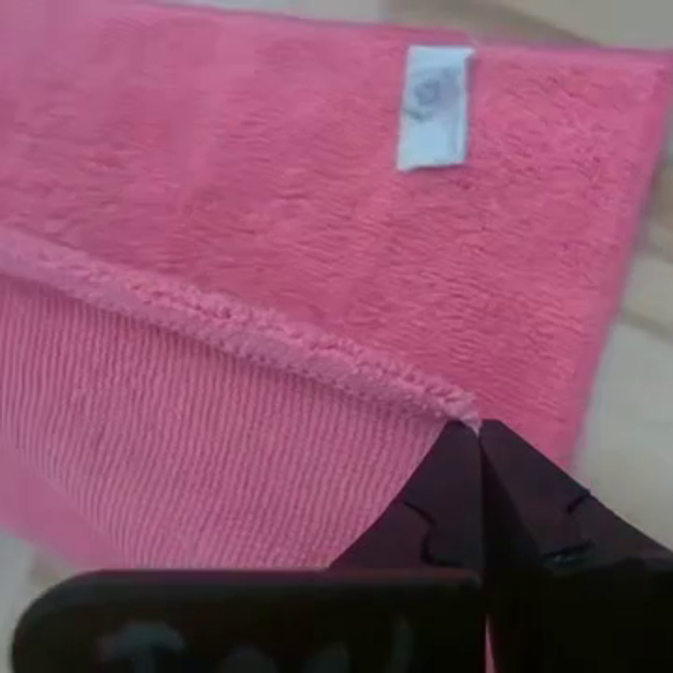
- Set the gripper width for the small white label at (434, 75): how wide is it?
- A gripper closing on the small white label at (434, 75) needs an opening of about 20 millimeters.
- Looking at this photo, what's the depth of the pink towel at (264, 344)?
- The distance between the camera and the pink towel at (264, 344) comes out to 159 millimeters.
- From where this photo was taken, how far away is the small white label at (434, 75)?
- The depth at the small white label at (434, 75) is 181 millimeters.
